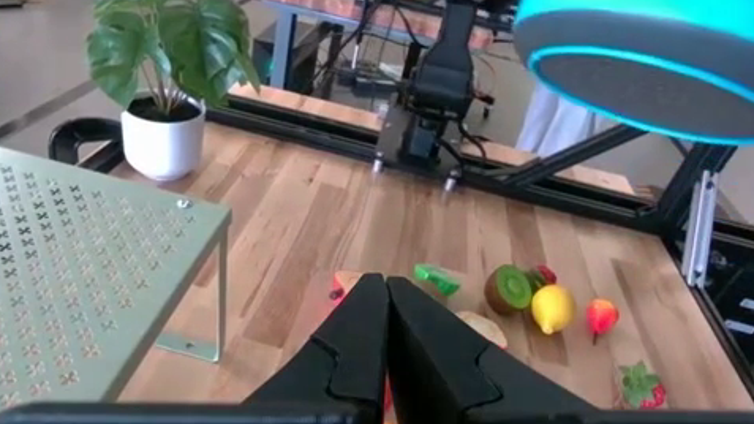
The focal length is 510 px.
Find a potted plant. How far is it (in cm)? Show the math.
Pixel: (169, 62)
Endpoints: (99, 86), (248, 59)
Apparent size = sqrt((248 - 99)^2 + (86 - 59)^2) = 151 px
Actual size ≈ 14.9 cm
Depth = focal length * actual size / apparent size = 510 * 14.9 / 151 = 50.3 cm
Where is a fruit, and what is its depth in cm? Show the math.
Pixel: (552, 306)
Endpoints: (537, 293), (567, 323)
Apparent size = sqrt((567 - 537)^2 + (323 - 293)^2) = 42 px
Actual size ≈ 4.0 cm
Depth = focal length * actual size / apparent size = 510 * 4.0 / 42 = 48.6 cm
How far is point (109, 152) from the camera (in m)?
0.639
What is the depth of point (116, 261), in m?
0.286
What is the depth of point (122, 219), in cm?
31.8
